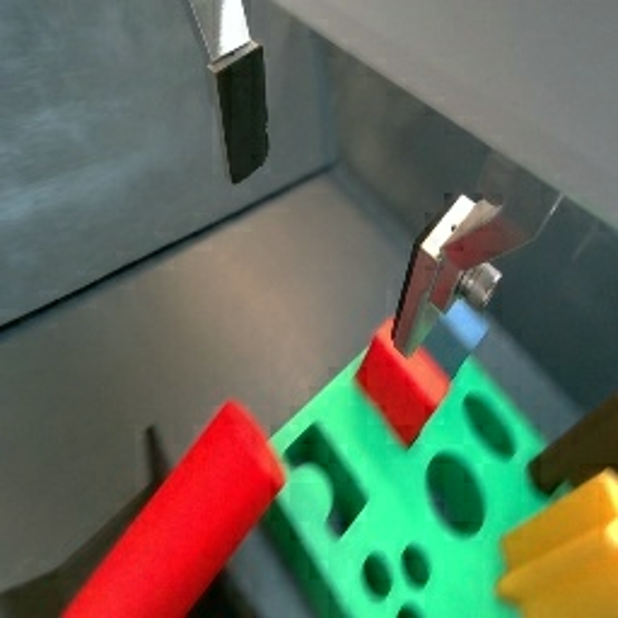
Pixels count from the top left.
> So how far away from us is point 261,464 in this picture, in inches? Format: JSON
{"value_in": 7.8}
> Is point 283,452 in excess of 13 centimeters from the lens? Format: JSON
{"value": true}
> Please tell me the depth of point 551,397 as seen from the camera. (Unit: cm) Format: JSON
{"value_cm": 46.4}
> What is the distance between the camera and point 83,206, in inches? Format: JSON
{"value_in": 14.4}
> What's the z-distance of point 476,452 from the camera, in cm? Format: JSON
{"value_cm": 33.3}
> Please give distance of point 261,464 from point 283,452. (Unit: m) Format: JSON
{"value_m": 0.094}
